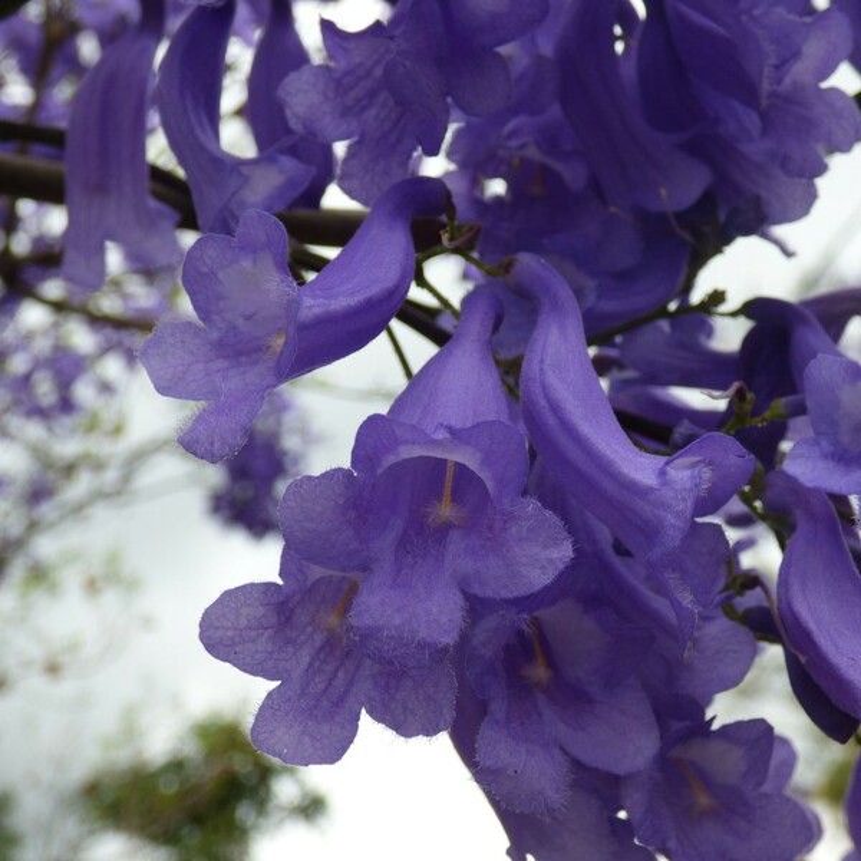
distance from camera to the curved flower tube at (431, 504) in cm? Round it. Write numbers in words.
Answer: nineteen centimetres
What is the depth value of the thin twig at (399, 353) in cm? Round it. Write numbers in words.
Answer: twenty-four centimetres
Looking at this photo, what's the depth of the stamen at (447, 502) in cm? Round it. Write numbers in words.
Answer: nineteen centimetres
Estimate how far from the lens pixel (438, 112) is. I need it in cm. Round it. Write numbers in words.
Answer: twenty-one centimetres
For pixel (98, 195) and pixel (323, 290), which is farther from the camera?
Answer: pixel (98, 195)
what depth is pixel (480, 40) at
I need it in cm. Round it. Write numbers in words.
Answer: twenty-one centimetres
